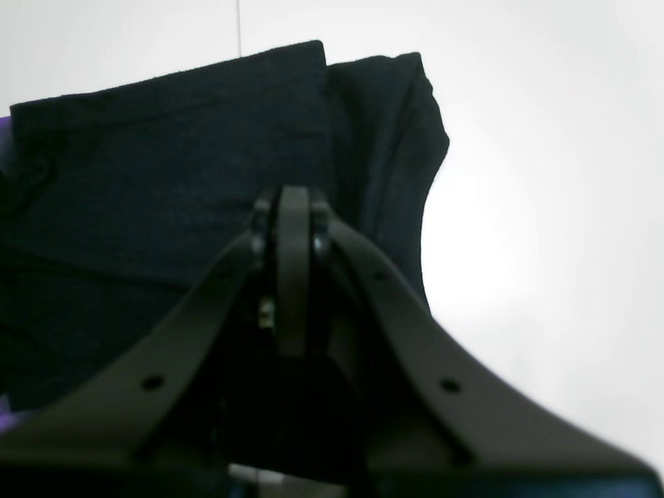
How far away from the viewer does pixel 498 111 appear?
20.1 cm

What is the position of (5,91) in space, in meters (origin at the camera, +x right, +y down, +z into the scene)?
(-0.211, -0.102, 0.225)

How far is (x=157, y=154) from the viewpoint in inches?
7.63

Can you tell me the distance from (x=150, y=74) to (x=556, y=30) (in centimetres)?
22.4

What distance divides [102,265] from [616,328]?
252 mm

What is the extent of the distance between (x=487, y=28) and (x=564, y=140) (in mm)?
72

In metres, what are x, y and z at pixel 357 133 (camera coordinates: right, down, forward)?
(0.012, -0.056, 0.186)

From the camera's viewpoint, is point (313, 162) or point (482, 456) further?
point (313, 162)

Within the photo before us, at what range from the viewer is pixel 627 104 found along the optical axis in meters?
0.197

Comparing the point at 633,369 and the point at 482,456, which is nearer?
the point at 482,456

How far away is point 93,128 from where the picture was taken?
7.73 inches

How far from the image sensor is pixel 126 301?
189 millimetres

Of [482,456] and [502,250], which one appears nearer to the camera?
[482,456]

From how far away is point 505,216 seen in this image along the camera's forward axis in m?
0.194

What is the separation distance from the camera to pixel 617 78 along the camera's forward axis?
0.653 ft

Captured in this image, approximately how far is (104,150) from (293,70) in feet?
0.361

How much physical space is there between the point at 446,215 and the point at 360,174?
0.160 ft

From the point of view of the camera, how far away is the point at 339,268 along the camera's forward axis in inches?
3.68

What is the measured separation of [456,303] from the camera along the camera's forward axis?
190 millimetres

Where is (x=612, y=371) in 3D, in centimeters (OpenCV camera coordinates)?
(12.6, 5.6, 18.2)

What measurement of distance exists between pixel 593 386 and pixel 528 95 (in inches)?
5.62
